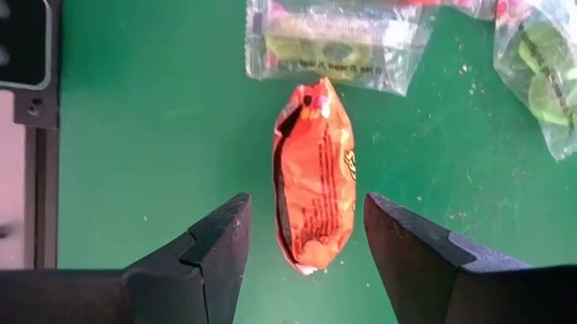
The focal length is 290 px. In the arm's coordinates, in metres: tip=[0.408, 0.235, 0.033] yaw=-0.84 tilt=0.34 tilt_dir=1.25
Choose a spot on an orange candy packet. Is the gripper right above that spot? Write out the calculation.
Orange candy packet: pixel (315, 169)
Where the gripper would land: (317, 202)
Error right in the picture ≈ -0.001 m
Error up in the picture ≈ 0.014 m
Picture right, in the arm's axes = (cos(yaw), sin(yaw)) = (cos(-0.84), sin(-0.84)) = (0.667, -0.745)
Picture up, in the arm's axes = (-sin(yaw), cos(yaw)) = (0.745, 0.667)
Move = error right · picture right + error up · picture up = -0.001 · (0.667, -0.745) + 0.014 · (0.745, 0.667) = (0.010, 0.010) m
New position = tip + move = (0.408, 0.235) + (0.010, 0.010) = (0.418, 0.245) m
Distance to move = √(0.010² + 0.010²) = 0.014 m
Lined up (within 0.02 m)? 0.014 < 0.02, so yes
